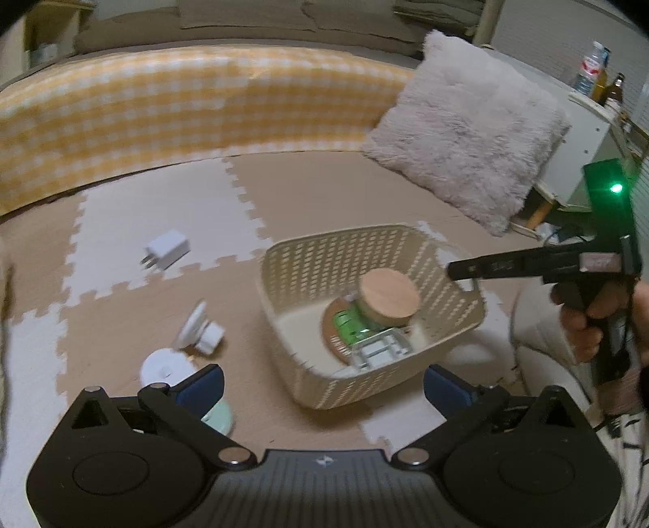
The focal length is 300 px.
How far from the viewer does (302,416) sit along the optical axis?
26.1cm

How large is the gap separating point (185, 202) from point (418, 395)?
0.428 metres

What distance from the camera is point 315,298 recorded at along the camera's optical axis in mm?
338

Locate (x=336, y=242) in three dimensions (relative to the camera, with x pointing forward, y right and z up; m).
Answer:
(0.292, 0.012, 0.052)

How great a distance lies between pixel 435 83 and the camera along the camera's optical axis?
0.482m

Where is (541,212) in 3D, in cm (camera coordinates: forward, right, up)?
(58.9, 54.3, 20.8)

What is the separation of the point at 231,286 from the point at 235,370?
0.107 metres

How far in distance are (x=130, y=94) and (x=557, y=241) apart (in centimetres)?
93.3

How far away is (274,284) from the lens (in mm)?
289

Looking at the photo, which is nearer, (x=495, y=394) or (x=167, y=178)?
(x=495, y=394)

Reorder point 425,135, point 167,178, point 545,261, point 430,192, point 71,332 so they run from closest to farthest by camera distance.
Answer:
point 545,261 < point 71,332 < point 167,178 < point 425,135 < point 430,192

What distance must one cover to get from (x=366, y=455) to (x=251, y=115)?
1.909 ft

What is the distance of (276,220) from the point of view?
0.434 m

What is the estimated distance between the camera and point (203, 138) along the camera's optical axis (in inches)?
18.99

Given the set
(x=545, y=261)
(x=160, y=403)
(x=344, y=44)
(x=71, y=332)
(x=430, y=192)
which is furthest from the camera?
(x=344, y=44)

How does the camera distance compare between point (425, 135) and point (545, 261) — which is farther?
point (425, 135)

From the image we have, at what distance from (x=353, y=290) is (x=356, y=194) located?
25.2 centimetres

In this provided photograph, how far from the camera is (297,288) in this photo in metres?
0.313

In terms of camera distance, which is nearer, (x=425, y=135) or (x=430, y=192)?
(x=425, y=135)

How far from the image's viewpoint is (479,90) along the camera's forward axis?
0.434 m

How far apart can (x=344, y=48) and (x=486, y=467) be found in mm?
1897

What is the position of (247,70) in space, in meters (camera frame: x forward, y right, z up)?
(0.400, -0.130, 0.386)

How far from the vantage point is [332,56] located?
0.470 metres
